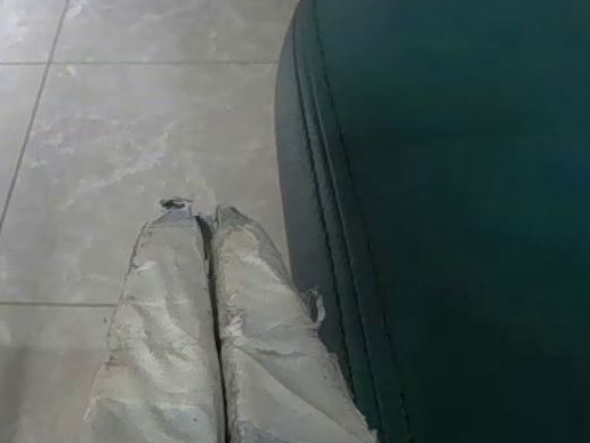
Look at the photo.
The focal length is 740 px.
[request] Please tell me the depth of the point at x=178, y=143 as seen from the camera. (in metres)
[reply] Approximately 1.197 metres.
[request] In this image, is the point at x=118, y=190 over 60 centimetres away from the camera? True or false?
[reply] true
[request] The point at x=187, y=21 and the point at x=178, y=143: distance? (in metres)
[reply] My estimate is 0.410 metres.
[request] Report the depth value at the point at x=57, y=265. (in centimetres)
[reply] About 97.3 centimetres from the camera.
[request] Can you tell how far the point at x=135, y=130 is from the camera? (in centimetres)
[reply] I'd say 121.5 centimetres.
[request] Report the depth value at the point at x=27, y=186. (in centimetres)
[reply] Depth: 108.9 centimetres.
